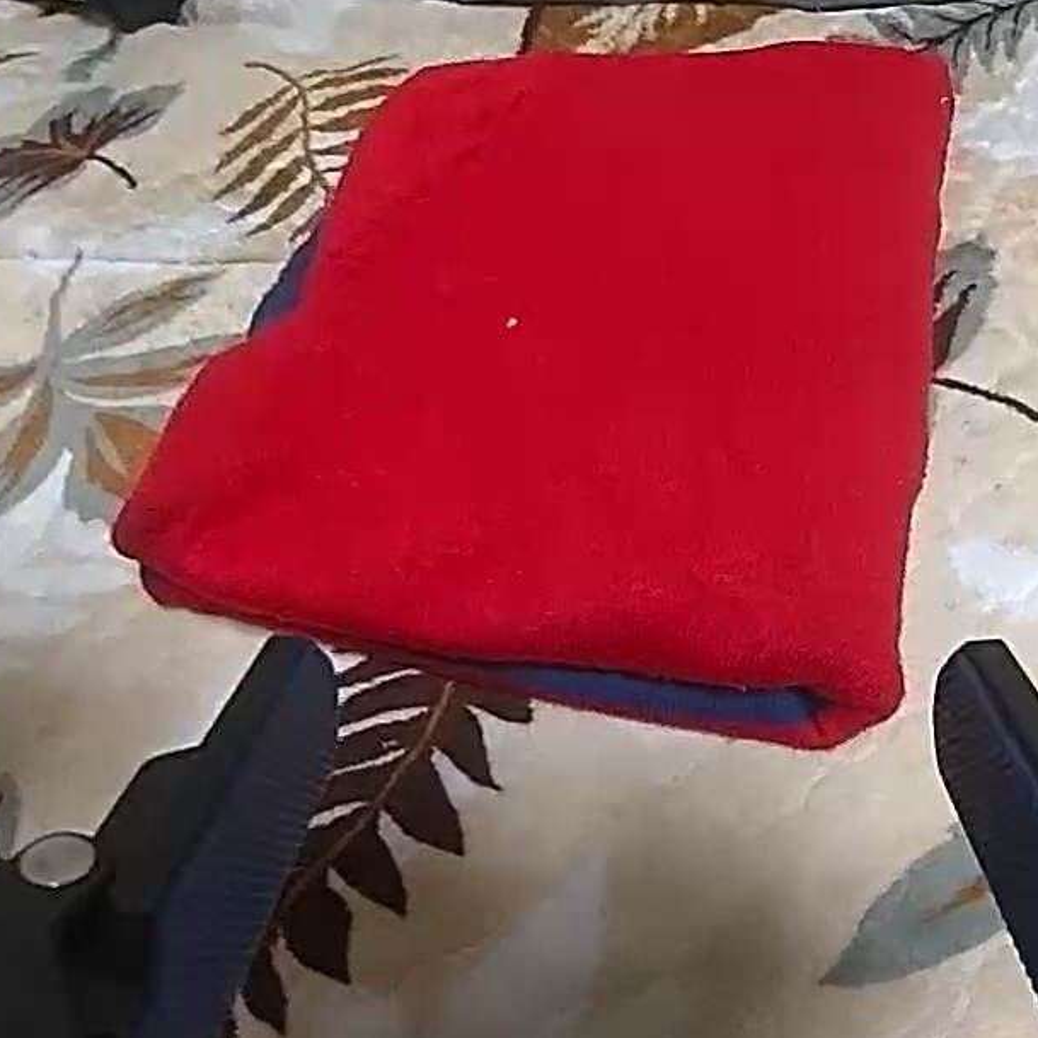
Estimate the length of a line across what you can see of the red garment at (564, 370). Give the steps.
Physical size: about 18.3 cm
Edges: (241, 339), (928, 405)
Size in the image = sqrt((928 - 241)^2 + (405 - 339)^2) = 690 px
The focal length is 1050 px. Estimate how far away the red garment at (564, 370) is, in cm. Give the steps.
Distance from the camera = focal length * physical size / size in the image = 1050 * 18.3 / 690 = 27.8 cm
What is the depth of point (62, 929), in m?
0.064
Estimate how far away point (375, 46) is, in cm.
49.8
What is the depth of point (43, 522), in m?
0.300
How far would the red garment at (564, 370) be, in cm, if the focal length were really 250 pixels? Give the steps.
Distance from the camera = focal length * physical size / size in the image = 250 * 18.3 / 690 = 6.6 cm
